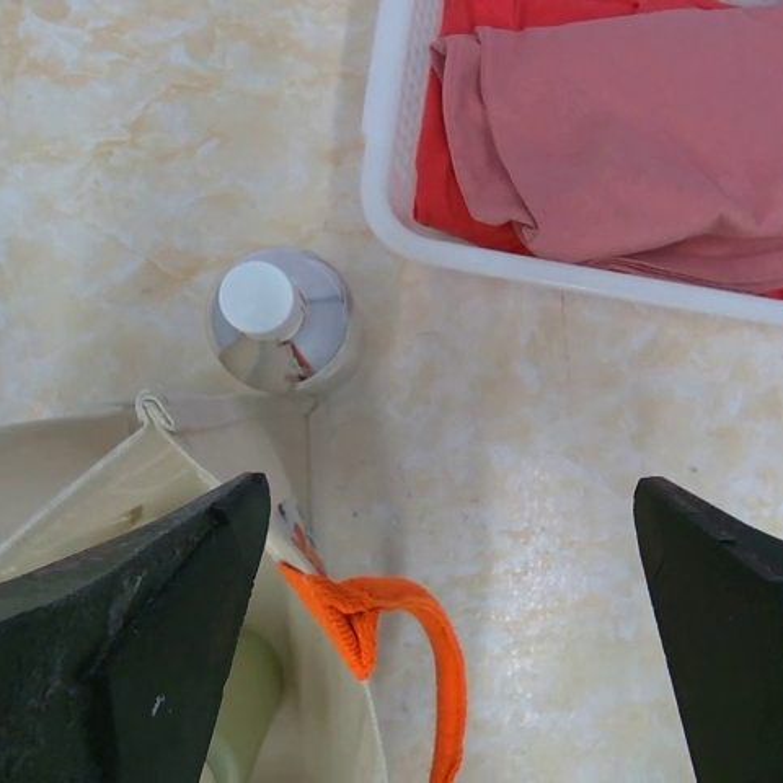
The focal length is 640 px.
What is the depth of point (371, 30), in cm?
43.7
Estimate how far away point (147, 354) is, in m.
0.414
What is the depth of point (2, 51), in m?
0.412
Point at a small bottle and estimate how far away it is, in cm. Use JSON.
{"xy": [281, 310], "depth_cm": 26.1}
